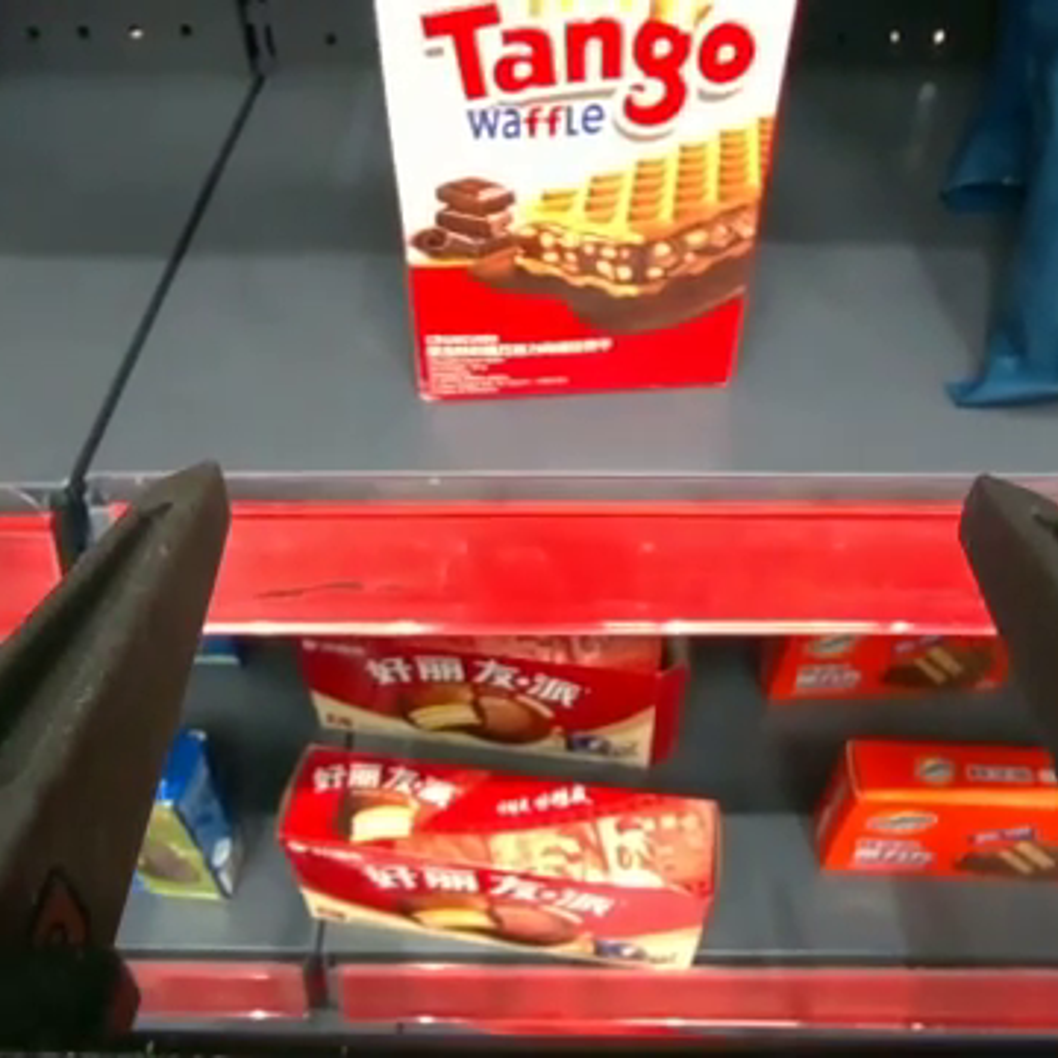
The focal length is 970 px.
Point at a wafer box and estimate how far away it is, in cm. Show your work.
Location: (583, 192)
Edge pixels: (401, 199), (762, 199)
Span in the image = 762 - 401 = 361 px
Physical span ≈ 10.1 cm
Distance from the camera = focal length × physical span / span in the image = 970 × 10.1 / 361 = 27.1 cm
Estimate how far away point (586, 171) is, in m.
0.260
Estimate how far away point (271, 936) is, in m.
0.620
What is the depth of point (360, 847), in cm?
54.5
